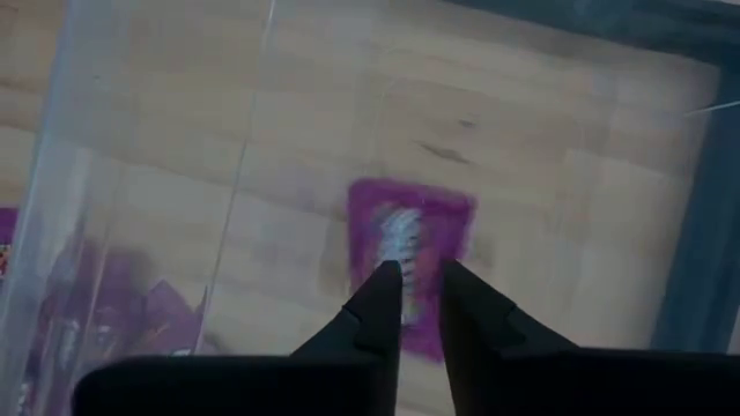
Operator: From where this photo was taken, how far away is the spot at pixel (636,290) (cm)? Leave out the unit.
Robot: 19.9
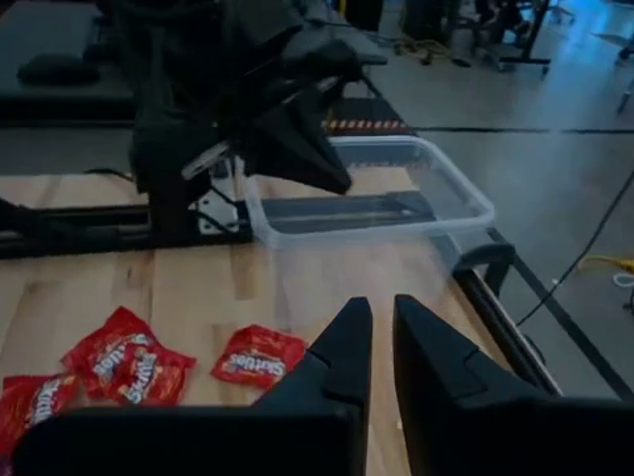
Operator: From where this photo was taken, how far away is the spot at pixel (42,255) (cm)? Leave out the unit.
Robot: 53.4
